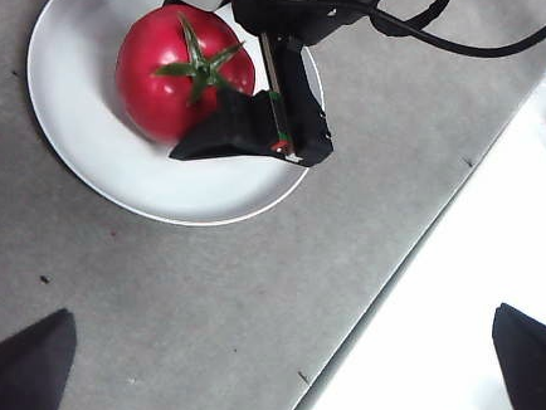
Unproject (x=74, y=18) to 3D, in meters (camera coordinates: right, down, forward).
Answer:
(-0.122, -0.115, 0.352)

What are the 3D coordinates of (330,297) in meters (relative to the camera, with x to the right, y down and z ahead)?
(0.037, 0.060, 0.375)

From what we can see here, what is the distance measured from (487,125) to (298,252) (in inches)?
8.53

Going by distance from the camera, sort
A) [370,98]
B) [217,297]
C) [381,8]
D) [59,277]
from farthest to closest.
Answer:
[381,8] > [370,98] > [217,297] > [59,277]

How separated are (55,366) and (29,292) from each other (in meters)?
0.211

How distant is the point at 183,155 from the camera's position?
323mm

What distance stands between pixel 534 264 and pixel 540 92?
16.6 centimetres

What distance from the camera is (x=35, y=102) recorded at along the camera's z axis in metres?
0.320

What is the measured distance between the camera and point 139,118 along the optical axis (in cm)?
32.6

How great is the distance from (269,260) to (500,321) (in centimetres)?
25.3

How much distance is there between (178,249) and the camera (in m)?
0.345

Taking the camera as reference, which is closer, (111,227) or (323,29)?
(323,29)

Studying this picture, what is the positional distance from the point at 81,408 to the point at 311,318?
142 millimetres

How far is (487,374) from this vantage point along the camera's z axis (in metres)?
0.402

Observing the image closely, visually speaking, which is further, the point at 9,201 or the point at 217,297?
the point at 217,297

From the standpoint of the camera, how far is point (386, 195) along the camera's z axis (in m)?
0.416

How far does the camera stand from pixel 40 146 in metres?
0.331

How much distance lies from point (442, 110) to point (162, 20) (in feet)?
0.818

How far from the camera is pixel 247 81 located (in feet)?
1.106

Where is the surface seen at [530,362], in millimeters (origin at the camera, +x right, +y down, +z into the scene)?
(47, 29, 104)

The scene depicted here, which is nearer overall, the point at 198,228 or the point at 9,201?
the point at 9,201

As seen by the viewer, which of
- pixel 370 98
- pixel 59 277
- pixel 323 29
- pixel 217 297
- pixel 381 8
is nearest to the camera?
pixel 323 29

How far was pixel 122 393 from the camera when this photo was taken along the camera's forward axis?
0.311 metres
